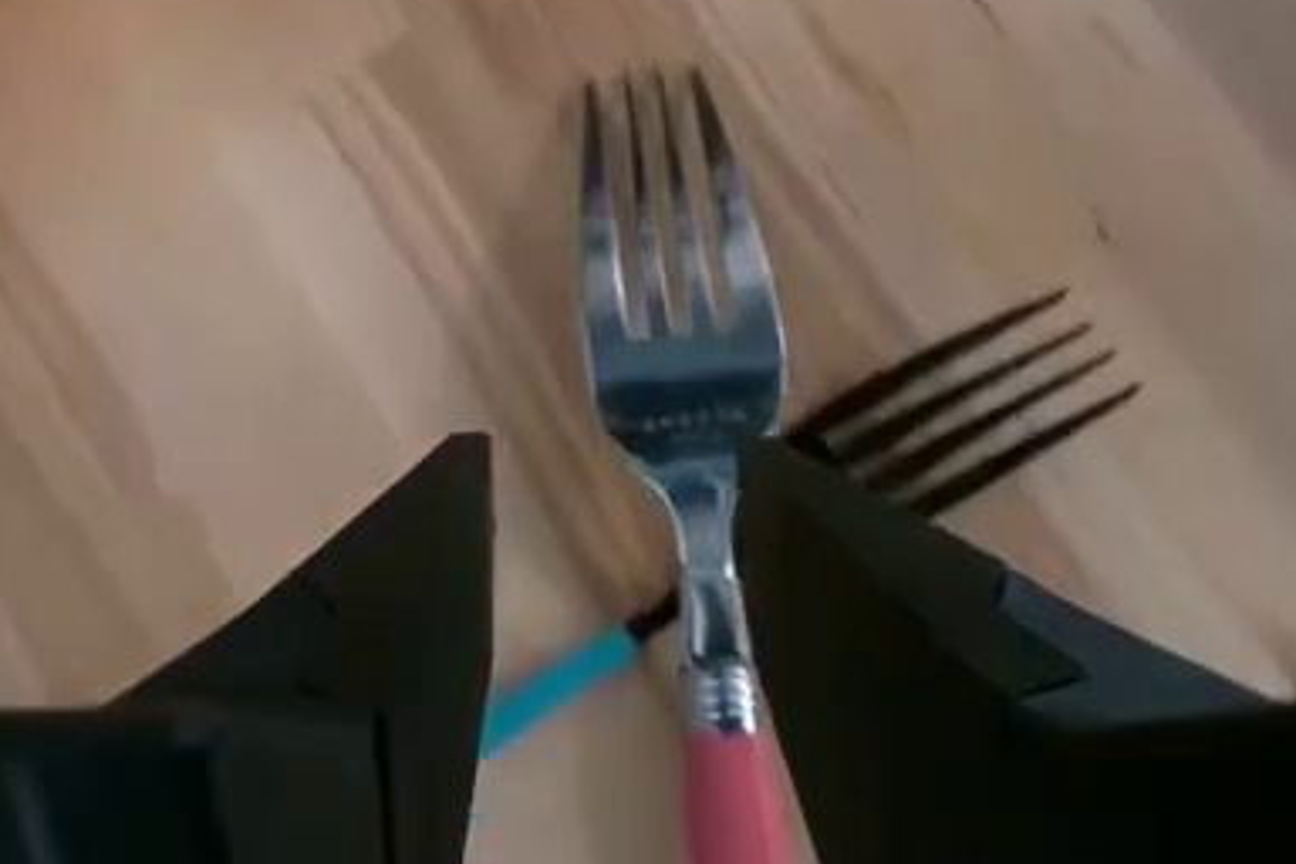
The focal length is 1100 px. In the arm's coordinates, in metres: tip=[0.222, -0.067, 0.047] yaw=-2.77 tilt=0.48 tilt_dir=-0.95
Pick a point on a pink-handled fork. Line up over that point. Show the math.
Pink-handled fork: pixel (690, 403)
Going straight down, the gripper lands at: (640, 451)
Gap right in the image ≈ 0.007 m
Gap up in the image ≈ 0.007 m
Image right, in the arm's axes = (cos(yaw), sin(yaw)) = (cos(-2.77), sin(-2.77)) = (-0.932, -0.363)
Image up, in the arm's axes = (-sin(yaw), cos(yaw)) = (0.363, -0.932)
Move = gap right × image right + gap up × image up = 0.007 × (-0.932, -0.363) + 0.007 × (0.363, -0.932) = (-0.004, -0.009) m
Target = tip + move = (0.222, -0.067) + (-0.004, -0.009) = (0.218, -0.076) m
Distance to move = √((-0.004)² + (-0.009)²) = 0.010 m
Lined up before the move (within 0.02 m)? 0.010 < 0.02, so yes
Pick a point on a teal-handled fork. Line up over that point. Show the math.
Teal-handled fork: pixel (909, 453)
Going straight down, the gripper lands at: (640, 451)
Gap right in the image ≈ 0.040 m
Gap up in the image ≈ 0.000 m
Image right, in the arm's axes = (cos(yaw), sin(yaw)) = (cos(-2.77), sin(-2.77)) = (-0.932, -0.363)
Image up, in the arm's axes = (-sin(yaw), cos(yaw)) = (0.363, -0.932)
Move = gap right × image right + gap up × image up = 0.040 × (-0.932, -0.363) + 0.000 × (0.363, -0.932) = (-0.037, -0.015) m
Target = tip + move = (0.222, -0.067) + (-0.037, -0.015) = (0.185, -0.082) m
Distance to move = √((-0.037)² + (-0.015)²) = 0.040 m
Lined up before the move (within 0.02 m)? 0.040 ≥ 0.02, so no
